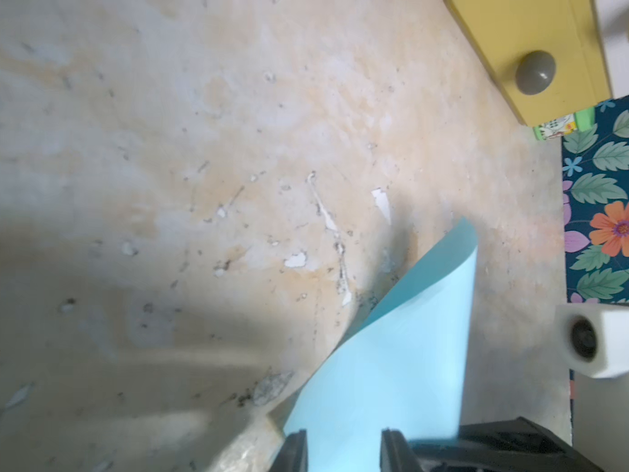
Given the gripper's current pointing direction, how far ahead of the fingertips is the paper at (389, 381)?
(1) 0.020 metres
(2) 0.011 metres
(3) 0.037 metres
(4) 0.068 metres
(3)

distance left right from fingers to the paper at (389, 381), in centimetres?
right by 1.7 centimetres

